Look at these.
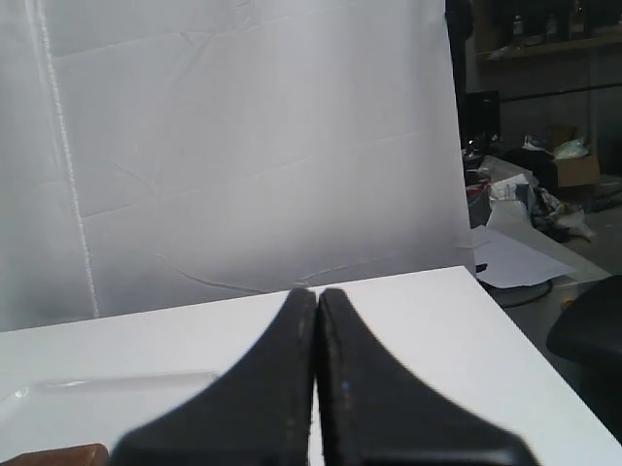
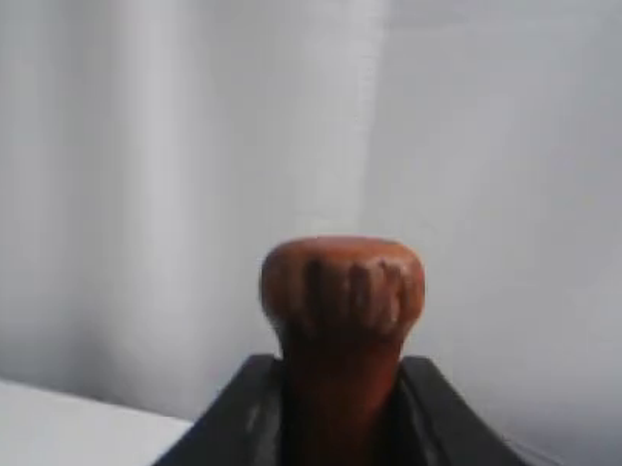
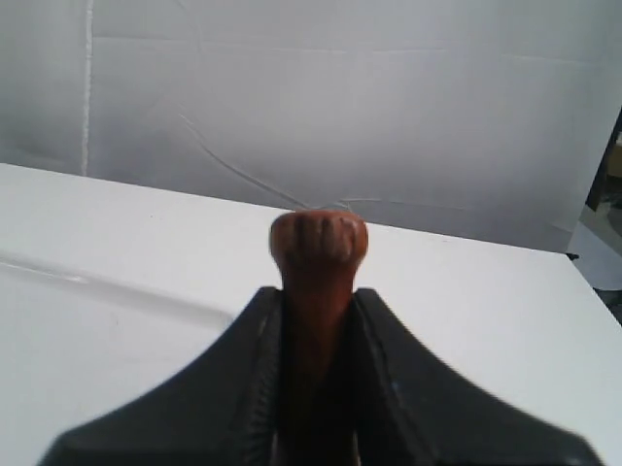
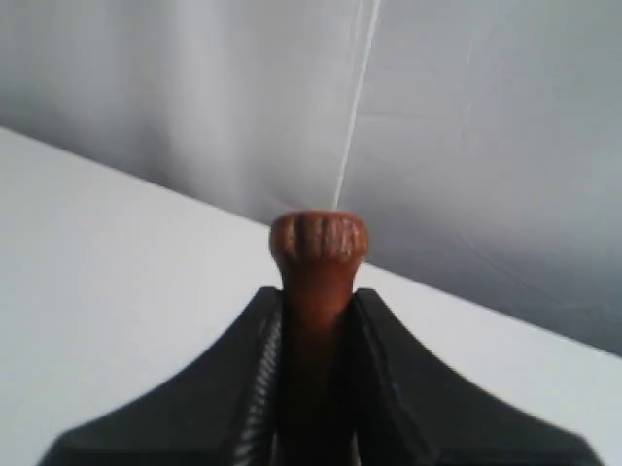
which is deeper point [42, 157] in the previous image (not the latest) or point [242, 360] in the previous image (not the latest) Probably point [42, 157] in the previous image (not the latest).
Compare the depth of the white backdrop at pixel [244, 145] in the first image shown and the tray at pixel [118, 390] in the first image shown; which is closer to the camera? It's the tray.
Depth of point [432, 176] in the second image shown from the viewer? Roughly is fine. Roughly 707 mm.
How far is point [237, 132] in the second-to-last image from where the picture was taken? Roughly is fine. Point [237, 132] in the second-to-last image sits about 630 mm away.
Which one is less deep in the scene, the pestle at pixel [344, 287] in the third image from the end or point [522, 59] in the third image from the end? Should be the pestle at pixel [344, 287] in the third image from the end.
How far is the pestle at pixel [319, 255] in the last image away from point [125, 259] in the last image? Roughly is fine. They're about 483 mm apart.
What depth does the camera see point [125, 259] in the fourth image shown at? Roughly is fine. Maybe 540 mm.
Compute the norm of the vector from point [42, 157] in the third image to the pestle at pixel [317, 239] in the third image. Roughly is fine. The distance is about 673 mm.
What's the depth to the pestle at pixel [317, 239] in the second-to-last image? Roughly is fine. Estimated at 104 mm.
